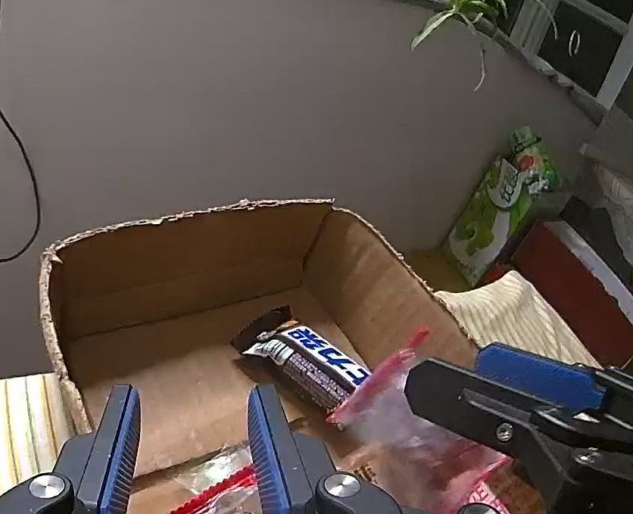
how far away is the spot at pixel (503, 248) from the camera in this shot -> 82.8 cm
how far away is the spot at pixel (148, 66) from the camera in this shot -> 40.2 cm
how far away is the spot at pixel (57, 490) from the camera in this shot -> 6.1 cm
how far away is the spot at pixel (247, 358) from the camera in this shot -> 22.7 cm
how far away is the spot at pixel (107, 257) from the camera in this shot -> 18.5 cm
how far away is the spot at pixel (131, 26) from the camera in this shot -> 36.5 cm
